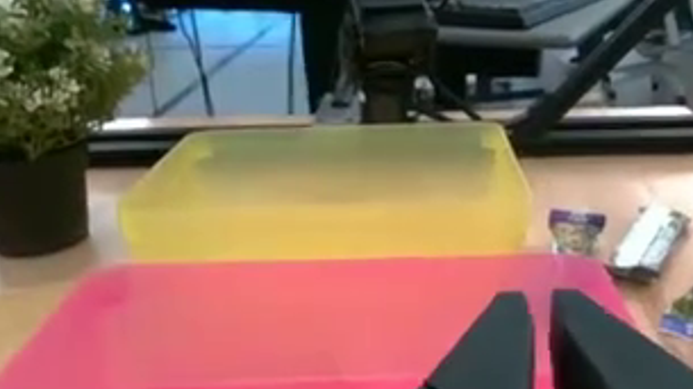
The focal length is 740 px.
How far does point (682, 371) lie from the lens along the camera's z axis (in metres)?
0.073

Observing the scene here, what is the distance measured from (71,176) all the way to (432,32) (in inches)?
13.12

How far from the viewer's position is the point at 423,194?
0.588m

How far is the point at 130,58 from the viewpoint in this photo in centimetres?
54.9

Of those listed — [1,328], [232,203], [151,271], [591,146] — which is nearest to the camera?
[151,271]

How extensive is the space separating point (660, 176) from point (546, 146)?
0.393 feet

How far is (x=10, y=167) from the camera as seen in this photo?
0.545 m

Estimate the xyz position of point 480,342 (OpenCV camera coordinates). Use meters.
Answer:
(0.016, 0.017, 0.085)

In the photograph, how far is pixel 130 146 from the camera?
77.3 centimetres

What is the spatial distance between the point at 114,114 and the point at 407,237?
0.779 feet

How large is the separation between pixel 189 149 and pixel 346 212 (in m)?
0.176

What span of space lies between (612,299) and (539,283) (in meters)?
0.041

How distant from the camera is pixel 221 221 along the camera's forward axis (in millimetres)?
481

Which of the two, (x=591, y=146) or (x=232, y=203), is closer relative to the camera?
(x=232, y=203)

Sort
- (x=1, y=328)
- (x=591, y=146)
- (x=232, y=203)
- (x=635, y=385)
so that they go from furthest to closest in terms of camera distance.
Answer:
(x=591, y=146) > (x=232, y=203) > (x=1, y=328) > (x=635, y=385)

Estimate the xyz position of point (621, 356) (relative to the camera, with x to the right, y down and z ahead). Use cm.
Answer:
(3.1, 1.8, 7.8)

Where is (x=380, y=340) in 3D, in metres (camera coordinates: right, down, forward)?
(0.019, 0.077, 0.393)

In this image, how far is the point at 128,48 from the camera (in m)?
0.547

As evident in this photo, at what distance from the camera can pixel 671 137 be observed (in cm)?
69.8

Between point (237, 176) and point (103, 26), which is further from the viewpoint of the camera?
point (237, 176)

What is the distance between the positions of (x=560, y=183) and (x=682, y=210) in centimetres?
11.4

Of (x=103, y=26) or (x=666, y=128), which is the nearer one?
(x=103, y=26)

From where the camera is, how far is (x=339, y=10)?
1.114 m
